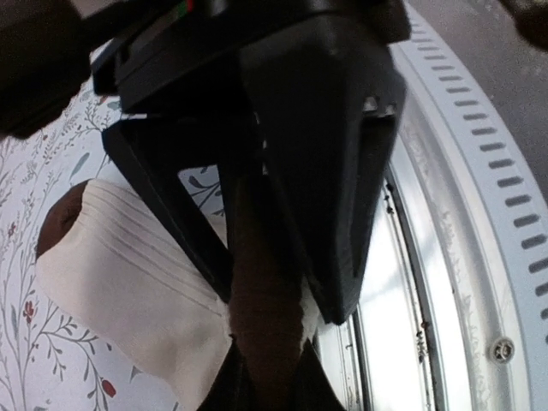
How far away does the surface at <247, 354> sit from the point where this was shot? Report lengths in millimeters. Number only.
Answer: 77
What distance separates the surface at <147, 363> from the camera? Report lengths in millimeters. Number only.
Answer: 111
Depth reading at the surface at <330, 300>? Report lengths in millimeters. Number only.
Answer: 76
